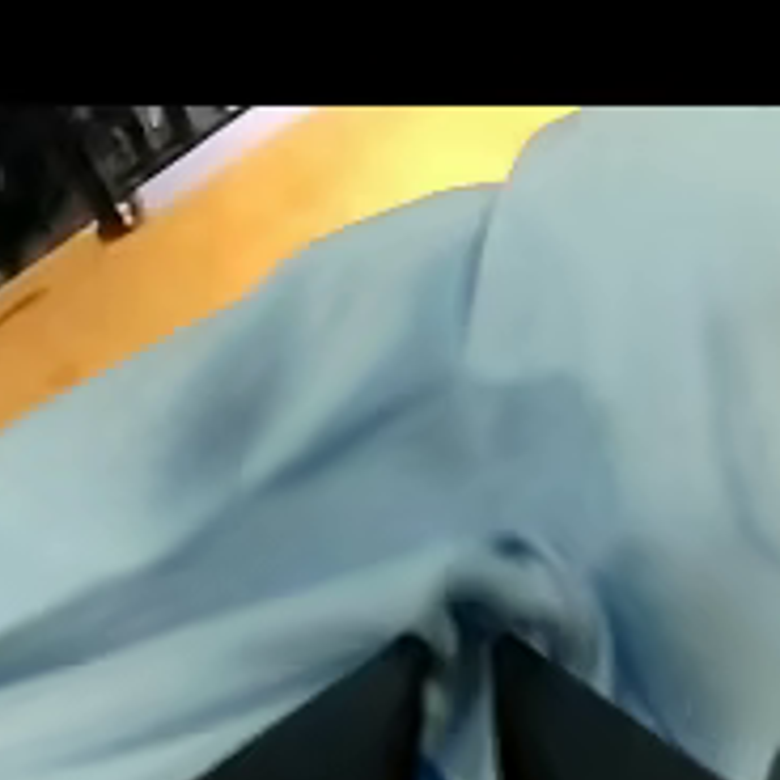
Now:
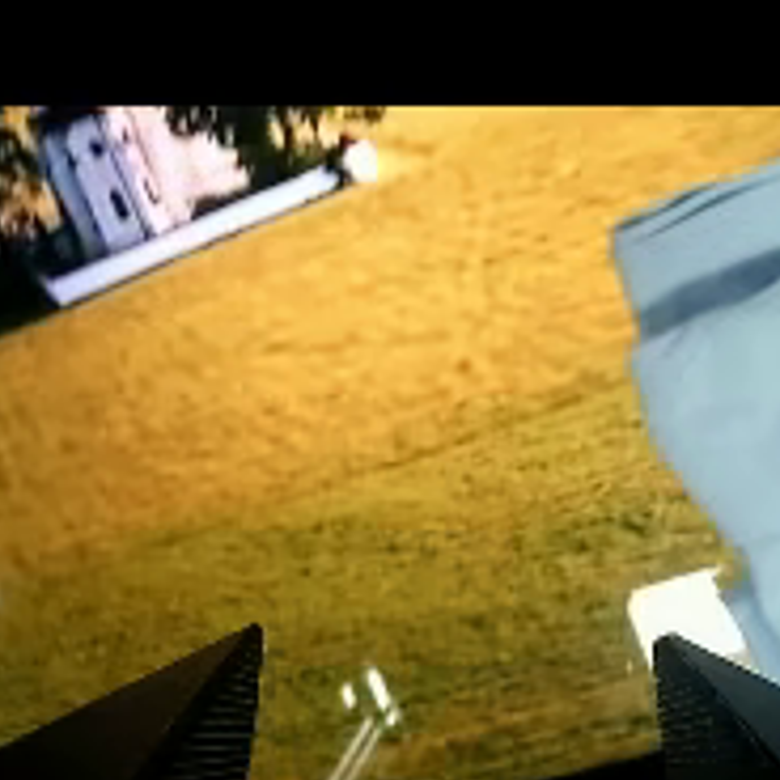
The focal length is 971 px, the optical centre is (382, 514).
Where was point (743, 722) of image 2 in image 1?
on the gripper
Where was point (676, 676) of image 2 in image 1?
on the gripper
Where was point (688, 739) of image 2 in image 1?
on the gripper
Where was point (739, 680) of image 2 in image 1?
on the gripper
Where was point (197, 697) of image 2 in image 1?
on the gripper
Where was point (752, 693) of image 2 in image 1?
on the gripper
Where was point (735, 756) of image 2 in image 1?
on the gripper
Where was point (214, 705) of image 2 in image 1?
on the gripper
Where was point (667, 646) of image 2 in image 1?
on the gripper
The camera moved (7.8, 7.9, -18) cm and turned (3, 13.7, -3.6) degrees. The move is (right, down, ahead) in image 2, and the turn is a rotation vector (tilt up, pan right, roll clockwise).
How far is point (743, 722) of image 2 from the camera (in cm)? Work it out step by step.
Match in image 1: it moves with the camera, so can't triangulate
Depth ≈ 12.8 cm
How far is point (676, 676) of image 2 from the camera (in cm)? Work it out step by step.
Match in image 1: it moves with the camera, so can't triangulate
Depth ≈ 15.3 cm
